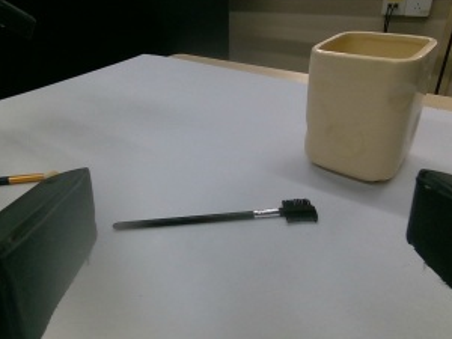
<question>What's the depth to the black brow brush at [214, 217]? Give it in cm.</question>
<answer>26.2 cm</answer>
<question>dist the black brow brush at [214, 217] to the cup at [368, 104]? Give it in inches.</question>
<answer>5.8 in</answer>
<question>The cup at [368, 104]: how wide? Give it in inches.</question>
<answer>3.4 in</answer>
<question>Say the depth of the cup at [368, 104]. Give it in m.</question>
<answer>0.245 m</answer>
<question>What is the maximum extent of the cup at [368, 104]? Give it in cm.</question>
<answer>13.4 cm</answer>
